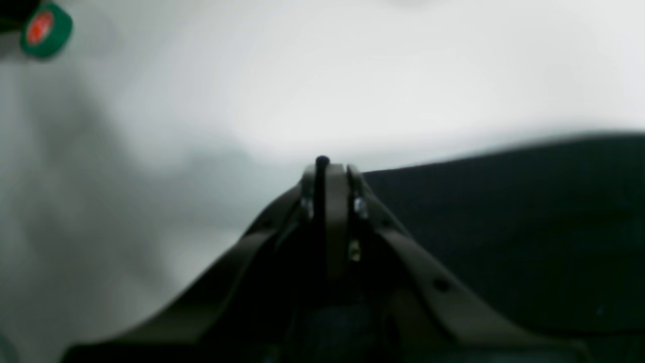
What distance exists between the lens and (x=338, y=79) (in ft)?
0.711

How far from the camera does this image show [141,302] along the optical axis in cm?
20.8

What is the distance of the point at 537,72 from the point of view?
0.196 meters

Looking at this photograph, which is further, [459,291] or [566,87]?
[566,87]

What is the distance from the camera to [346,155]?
0.206 m

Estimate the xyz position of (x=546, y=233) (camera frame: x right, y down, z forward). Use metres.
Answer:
(0.133, 0.030, 0.165)

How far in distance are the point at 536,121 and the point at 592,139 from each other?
37 mm

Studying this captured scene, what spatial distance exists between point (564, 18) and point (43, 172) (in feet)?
1.429

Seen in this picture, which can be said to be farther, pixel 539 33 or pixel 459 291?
pixel 539 33

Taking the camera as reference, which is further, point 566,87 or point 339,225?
point 566,87

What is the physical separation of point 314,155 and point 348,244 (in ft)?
0.391

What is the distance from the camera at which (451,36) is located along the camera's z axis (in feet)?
0.690

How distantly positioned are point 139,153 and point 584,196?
32.7cm

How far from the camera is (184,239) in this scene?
21.3 cm

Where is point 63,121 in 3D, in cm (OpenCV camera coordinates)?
(-23.4, -5.6, 23.8)

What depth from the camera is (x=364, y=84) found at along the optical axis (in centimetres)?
21.3

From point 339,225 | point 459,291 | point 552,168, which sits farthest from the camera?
point 552,168

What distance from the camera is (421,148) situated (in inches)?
7.82

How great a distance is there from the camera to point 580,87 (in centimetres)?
19.0

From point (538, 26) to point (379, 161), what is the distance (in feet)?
0.513

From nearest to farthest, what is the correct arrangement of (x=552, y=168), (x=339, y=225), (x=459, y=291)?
(x=459, y=291) → (x=339, y=225) → (x=552, y=168)

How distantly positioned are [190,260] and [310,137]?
0.132m

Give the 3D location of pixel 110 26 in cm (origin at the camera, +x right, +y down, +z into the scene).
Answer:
(-20.3, -14.7, 25.2)
